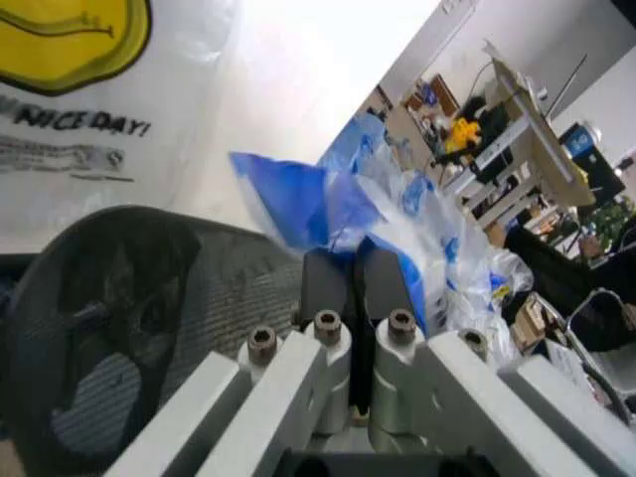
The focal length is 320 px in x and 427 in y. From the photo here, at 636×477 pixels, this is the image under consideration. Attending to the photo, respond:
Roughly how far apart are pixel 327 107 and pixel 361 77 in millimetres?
72

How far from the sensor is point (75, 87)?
11.30 inches

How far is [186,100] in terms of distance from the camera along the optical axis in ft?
1.21

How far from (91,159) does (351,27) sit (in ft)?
1.20

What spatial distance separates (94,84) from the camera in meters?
0.30

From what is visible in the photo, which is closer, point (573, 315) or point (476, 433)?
point (476, 433)

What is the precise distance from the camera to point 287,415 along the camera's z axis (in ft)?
0.21

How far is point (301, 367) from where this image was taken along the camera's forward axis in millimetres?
72

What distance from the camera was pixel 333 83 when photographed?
54.7 cm

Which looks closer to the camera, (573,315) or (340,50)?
(340,50)

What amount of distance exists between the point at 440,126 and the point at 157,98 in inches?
176.83

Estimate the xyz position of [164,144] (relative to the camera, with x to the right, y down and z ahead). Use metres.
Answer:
(-0.183, -0.085, 0.383)

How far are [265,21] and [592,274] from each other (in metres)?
1.84

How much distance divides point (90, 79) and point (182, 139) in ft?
0.37

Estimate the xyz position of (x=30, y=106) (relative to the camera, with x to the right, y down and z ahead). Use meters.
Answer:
(-0.243, -0.084, 0.271)

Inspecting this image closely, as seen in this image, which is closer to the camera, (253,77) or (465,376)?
(465,376)

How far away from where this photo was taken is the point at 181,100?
366 mm

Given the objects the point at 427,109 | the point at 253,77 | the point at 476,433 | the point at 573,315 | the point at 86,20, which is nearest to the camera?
the point at 476,433

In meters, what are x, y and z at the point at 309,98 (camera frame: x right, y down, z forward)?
(-0.014, -0.177, 0.542)

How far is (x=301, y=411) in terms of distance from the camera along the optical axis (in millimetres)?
70

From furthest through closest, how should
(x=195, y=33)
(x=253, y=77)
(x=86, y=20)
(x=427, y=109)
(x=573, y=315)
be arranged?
(x=427, y=109) > (x=573, y=315) > (x=253, y=77) > (x=195, y=33) > (x=86, y=20)

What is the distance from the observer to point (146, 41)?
304mm

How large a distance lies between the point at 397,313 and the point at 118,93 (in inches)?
13.43
